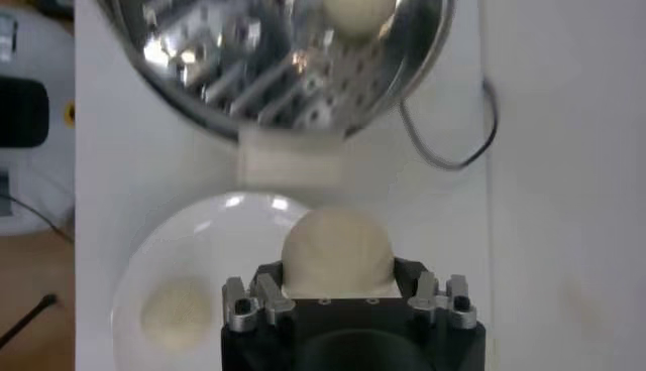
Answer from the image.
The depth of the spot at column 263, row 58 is 31.5 cm.
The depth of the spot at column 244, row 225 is 43.2 cm.
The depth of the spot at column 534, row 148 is 46.2 cm.
